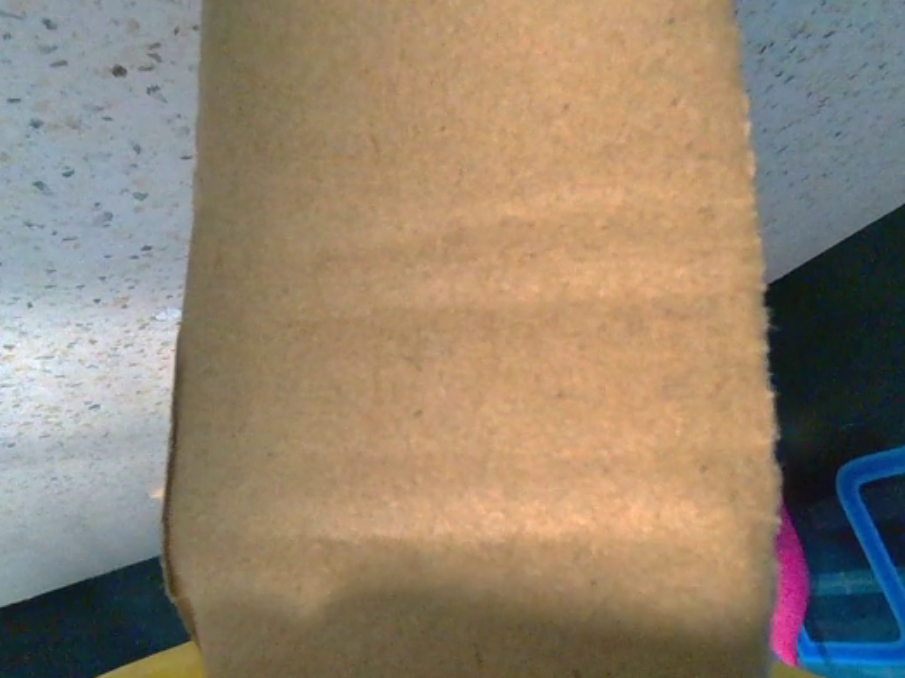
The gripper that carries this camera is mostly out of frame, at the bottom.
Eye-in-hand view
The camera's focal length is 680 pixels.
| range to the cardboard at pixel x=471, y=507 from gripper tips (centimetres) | 4.3 |
